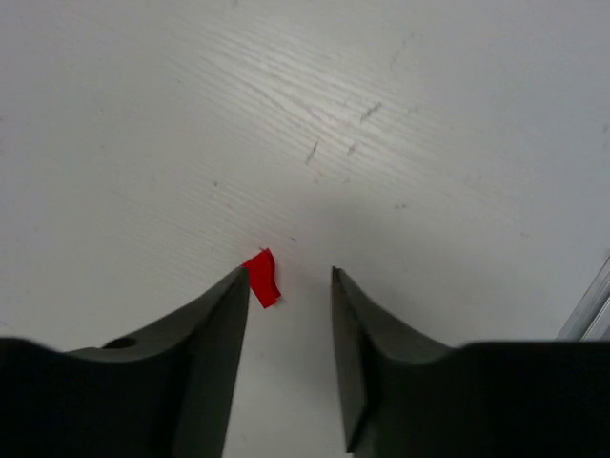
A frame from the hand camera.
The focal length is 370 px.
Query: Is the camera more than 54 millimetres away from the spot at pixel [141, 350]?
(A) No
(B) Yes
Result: (B) Yes
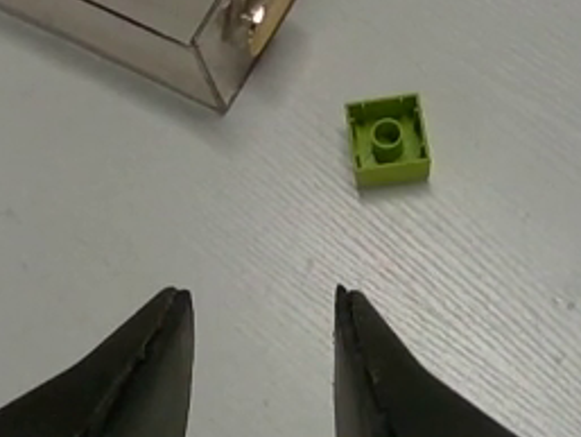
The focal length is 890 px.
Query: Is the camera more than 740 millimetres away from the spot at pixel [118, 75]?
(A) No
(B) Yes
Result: (A) No
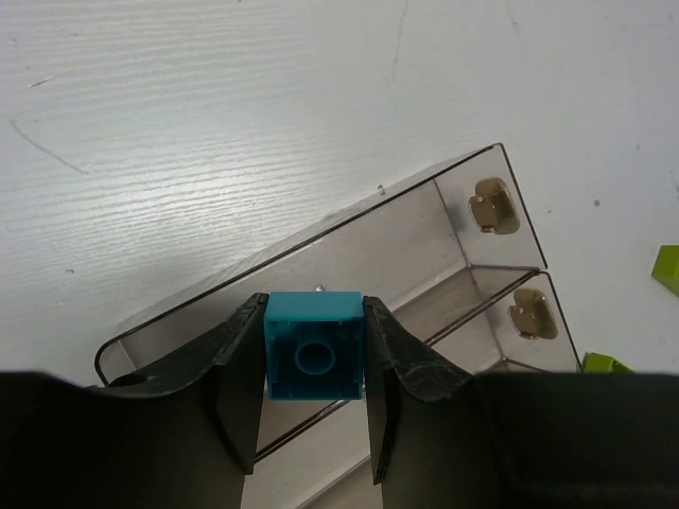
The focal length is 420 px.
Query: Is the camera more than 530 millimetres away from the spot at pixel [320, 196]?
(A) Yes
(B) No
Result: (B) No
